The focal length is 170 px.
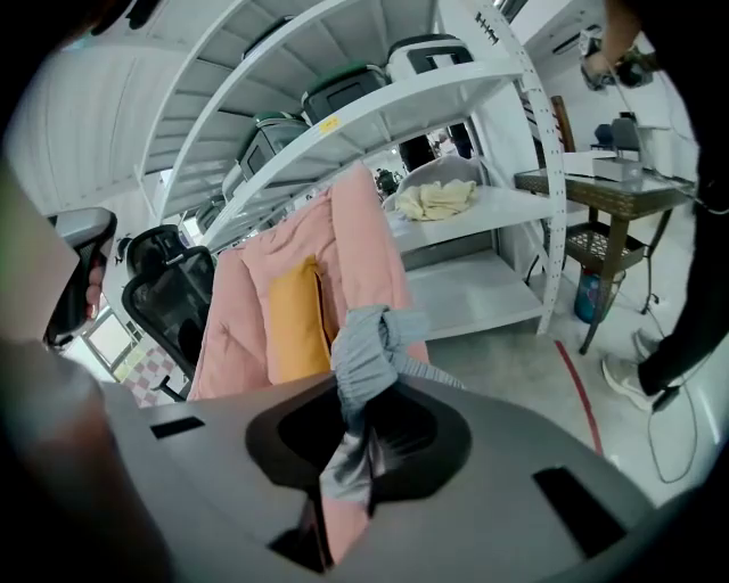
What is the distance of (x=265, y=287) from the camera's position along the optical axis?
20.20 inches

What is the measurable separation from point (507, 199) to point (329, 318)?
2.299 ft

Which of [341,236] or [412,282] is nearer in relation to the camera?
[341,236]

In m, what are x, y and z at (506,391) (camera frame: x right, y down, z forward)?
(0.541, 0.391, 0.494)

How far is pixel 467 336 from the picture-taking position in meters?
0.758

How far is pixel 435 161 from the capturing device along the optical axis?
80.0cm

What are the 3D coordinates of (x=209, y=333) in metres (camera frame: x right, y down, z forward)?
(-0.497, 0.138, 0.427)

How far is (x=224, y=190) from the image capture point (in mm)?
700

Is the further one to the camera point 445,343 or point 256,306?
point 445,343

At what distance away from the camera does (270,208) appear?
3.438 feet

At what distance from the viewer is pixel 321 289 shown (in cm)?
40.0

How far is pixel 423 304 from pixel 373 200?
0.664 metres

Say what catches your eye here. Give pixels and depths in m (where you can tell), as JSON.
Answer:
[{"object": "cloth", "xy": [365, 343]}, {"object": "seat", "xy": [365, 229], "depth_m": 0.290}]

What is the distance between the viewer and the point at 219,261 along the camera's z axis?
52.7 cm

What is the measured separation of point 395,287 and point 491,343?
2.444ft

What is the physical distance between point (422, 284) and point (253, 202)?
99.9cm

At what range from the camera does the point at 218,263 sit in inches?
20.66

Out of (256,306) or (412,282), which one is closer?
(256,306)
